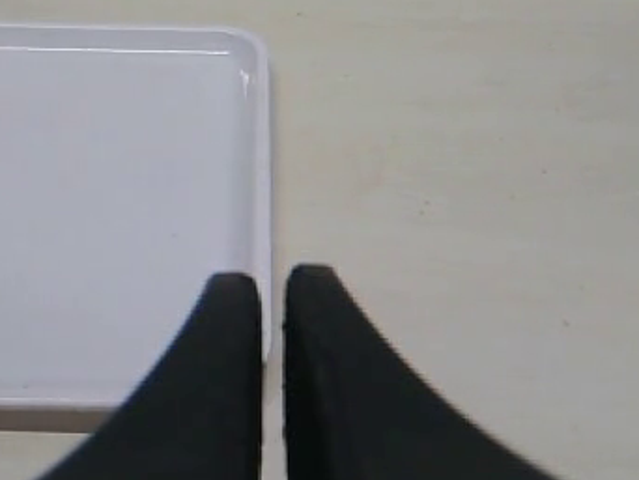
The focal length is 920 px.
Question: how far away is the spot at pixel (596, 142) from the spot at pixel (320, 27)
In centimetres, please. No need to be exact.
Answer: My estimate is 18 centimetres.

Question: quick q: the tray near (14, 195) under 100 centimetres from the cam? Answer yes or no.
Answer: Yes.

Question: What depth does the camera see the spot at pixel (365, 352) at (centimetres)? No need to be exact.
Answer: 9 centimetres, roughly.

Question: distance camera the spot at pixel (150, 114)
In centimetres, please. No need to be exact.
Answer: That's 48 centimetres.

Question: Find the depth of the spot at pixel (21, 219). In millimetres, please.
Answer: Estimated at 409 millimetres.

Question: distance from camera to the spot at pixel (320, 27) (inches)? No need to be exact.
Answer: Roughly 22 inches from the viewpoint.

